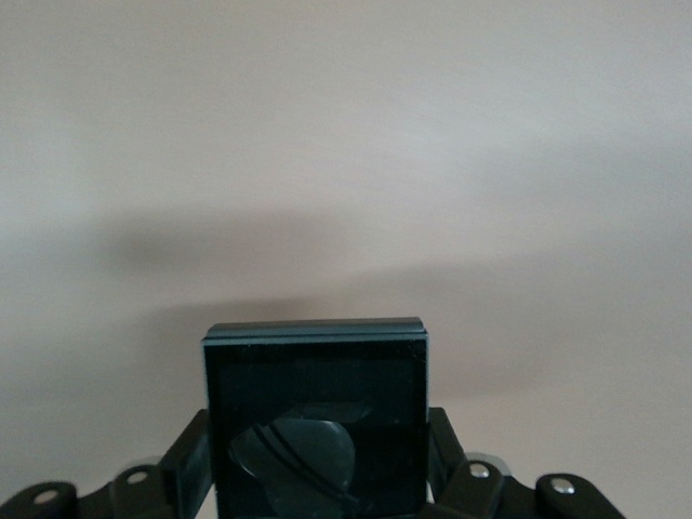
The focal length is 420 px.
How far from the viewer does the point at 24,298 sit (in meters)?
0.219

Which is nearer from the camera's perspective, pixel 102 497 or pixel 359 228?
pixel 102 497

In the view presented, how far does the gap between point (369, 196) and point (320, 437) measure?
13.1cm

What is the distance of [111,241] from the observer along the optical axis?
8.58 inches

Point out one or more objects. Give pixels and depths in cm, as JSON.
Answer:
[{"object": "small square black flip phone", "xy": [314, 373], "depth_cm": 13.4}]

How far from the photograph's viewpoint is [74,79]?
0.202m

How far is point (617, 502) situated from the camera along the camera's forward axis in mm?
281

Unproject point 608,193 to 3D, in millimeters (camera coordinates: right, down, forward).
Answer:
(150, -41, 240)

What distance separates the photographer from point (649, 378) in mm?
266

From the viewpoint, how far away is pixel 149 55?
7.99 inches

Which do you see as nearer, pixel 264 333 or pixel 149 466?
pixel 149 466

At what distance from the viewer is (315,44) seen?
0.210 m

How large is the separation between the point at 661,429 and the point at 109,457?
1.134 feet

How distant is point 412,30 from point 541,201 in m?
0.116

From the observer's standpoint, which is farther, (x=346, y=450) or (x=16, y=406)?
(x=16, y=406)

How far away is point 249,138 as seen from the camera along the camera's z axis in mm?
215

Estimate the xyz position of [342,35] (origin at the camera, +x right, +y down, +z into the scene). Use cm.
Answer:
(-0.4, -11.6, 21.0)

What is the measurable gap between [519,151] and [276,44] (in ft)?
0.462
